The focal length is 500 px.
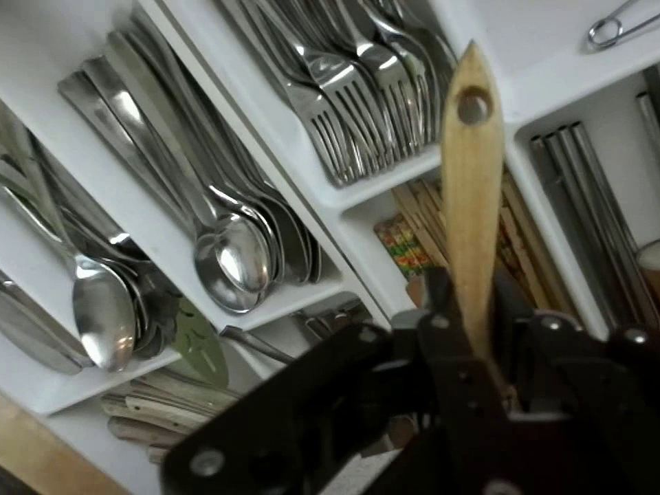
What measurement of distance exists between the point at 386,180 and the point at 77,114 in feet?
0.698

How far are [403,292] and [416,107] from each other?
14.1 cm

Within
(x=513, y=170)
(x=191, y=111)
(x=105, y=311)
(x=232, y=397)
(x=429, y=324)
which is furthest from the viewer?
(x=232, y=397)

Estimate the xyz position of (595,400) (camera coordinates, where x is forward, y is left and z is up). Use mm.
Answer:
(88, -48, -28)

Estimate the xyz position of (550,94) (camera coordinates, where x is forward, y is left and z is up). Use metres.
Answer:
(0.276, -0.124, 0.087)

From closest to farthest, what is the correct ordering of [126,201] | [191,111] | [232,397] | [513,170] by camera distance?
[513,170], [191,111], [126,201], [232,397]

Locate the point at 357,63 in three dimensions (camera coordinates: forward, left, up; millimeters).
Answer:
(299, -17, 109)

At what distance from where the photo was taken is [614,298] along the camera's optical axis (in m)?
0.362

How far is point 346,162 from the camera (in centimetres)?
32.5

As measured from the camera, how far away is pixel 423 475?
8.1 cm

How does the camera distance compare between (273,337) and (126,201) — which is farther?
(273,337)

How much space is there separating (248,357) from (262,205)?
0.426ft

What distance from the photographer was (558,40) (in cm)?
28.0

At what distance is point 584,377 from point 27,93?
1.175ft

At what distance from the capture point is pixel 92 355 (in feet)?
1.385

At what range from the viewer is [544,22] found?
276 millimetres

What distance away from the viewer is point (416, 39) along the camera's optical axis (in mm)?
283

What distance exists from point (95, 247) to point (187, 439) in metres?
0.357

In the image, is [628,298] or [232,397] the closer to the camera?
[628,298]

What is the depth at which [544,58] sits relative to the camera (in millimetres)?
286

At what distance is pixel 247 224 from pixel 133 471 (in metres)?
0.347

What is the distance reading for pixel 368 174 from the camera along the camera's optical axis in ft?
1.064

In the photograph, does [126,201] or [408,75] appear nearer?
[408,75]
